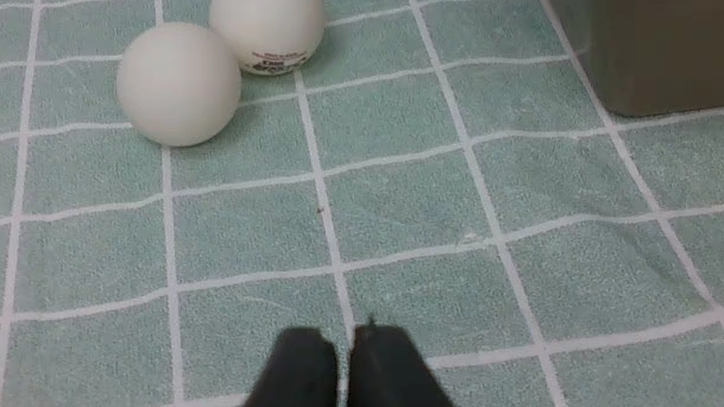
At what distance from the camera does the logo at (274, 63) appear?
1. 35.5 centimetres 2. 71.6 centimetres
1
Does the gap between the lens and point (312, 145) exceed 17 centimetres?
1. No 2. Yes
2
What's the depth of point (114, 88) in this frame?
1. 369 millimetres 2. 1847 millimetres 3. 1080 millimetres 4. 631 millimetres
1
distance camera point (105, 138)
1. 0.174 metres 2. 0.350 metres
2
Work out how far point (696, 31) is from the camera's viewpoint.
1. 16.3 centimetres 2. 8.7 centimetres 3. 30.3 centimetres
3
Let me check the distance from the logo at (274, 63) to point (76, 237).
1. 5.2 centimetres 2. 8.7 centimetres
2
